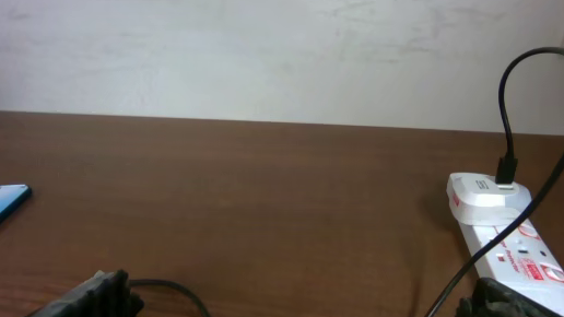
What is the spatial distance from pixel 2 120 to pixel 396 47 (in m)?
0.703

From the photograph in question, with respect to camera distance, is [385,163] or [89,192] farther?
[385,163]

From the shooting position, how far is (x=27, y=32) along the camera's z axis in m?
0.628

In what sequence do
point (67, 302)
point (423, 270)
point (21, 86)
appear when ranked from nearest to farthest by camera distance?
point (67, 302) < point (423, 270) < point (21, 86)

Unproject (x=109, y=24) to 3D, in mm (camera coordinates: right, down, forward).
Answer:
(-282, -221, 601)

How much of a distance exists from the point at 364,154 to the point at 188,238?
0.927 ft

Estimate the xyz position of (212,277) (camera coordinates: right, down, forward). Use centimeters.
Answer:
(-6.2, 10.8, 32.5)

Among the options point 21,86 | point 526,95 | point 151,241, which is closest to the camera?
point 151,241

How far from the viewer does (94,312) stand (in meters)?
0.080

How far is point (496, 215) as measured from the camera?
326 mm

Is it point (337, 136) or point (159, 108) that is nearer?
point (337, 136)

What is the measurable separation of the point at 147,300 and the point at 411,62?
48.7 centimetres

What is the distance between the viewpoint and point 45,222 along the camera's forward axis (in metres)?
0.404

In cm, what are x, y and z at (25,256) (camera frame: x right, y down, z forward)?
(-24.9, 9.5, 35.7)

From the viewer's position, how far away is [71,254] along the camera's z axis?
0.358 metres

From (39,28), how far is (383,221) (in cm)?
64.1

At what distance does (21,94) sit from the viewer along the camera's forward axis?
0.689 meters

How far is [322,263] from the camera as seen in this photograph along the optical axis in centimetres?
33.4

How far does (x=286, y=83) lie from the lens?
1.971ft

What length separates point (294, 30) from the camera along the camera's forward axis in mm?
557

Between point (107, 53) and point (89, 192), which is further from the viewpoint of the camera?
point (107, 53)

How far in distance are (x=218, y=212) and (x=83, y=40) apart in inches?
16.84

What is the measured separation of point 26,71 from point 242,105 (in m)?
0.397
